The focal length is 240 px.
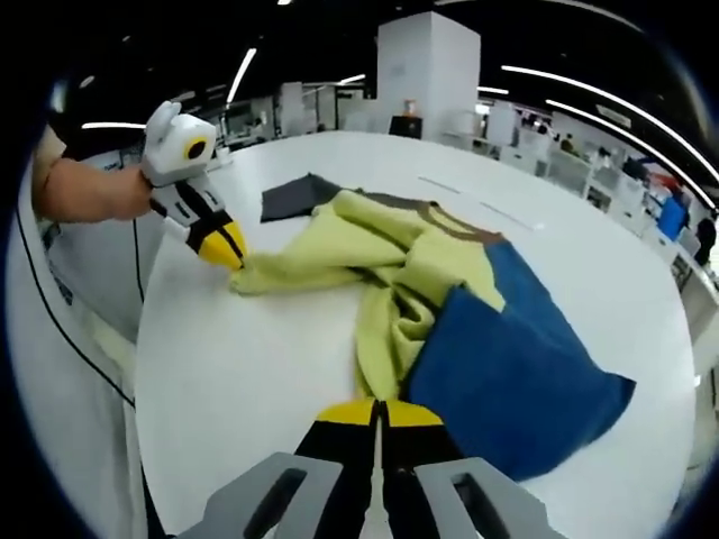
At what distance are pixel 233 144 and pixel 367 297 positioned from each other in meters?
5.85

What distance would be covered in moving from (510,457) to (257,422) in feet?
0.52

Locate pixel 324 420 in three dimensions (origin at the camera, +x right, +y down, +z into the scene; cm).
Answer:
(-1.9, 5.3, 8.2)

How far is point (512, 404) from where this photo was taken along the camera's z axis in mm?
119

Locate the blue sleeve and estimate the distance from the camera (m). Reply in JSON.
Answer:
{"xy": [522, 359], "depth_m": 0.133}

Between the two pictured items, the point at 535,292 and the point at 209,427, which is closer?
the point at 209,427

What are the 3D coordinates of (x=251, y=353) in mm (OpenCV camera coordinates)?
(-91, 50, 159)

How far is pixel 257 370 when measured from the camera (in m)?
0.15

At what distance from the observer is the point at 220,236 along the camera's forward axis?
0.652 feet

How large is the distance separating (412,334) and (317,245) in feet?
0.40

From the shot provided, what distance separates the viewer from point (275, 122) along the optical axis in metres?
4.31

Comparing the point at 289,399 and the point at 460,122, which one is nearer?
the point at 289,399

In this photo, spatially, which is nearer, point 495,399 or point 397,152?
point 495,399

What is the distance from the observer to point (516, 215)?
36.7 centimetres

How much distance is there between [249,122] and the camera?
405.4 cm

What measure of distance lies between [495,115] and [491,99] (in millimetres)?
3574

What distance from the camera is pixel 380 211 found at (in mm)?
254

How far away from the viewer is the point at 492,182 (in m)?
0.53
